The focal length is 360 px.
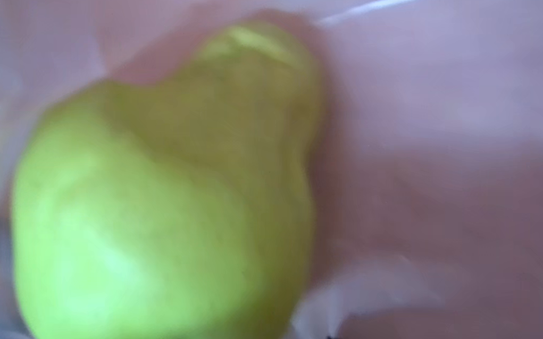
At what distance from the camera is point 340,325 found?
0.334 ft

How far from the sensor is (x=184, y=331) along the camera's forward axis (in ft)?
0.23

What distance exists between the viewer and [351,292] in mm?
102

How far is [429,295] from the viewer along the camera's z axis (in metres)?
0.09

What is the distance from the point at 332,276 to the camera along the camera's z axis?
105 mm

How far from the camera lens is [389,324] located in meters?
0.10
